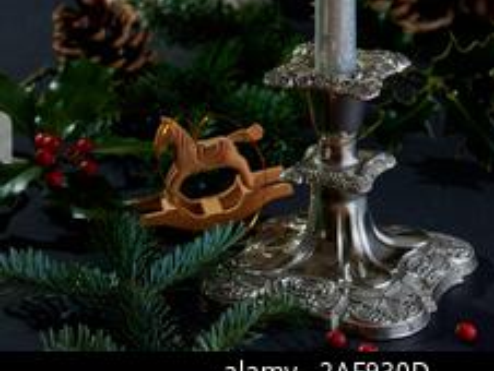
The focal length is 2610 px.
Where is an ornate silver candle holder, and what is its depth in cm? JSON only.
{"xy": [344, 221], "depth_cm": 123.0}
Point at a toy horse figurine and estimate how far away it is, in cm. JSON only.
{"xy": [202, 162], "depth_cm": 127.6}
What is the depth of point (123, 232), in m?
1.235
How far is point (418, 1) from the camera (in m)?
1.520
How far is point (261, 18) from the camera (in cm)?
149.4
